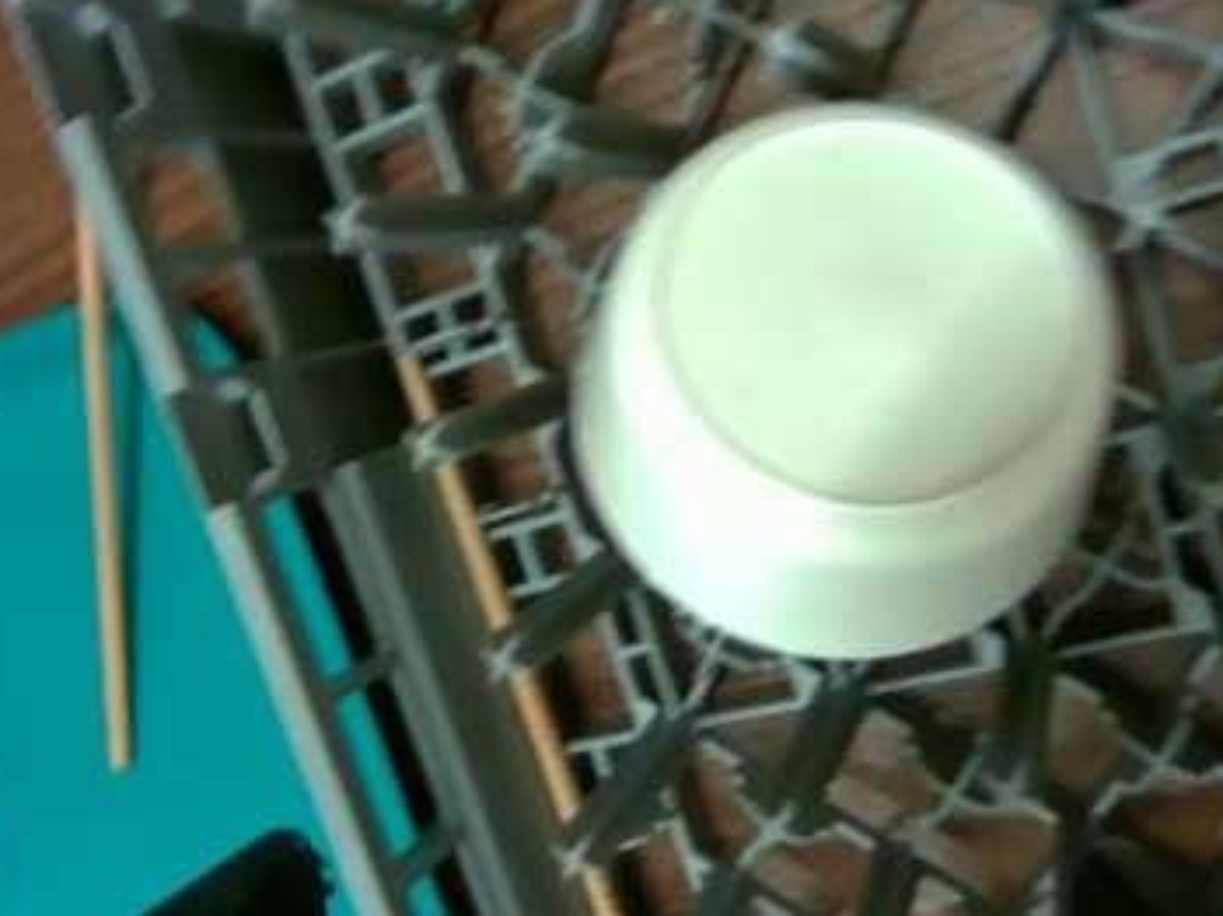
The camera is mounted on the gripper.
Query: Planning a pinch grasp: is the white bowl located at [854, 347] narrower than the 16 cm finger gap? (Y/N)
Result: Y
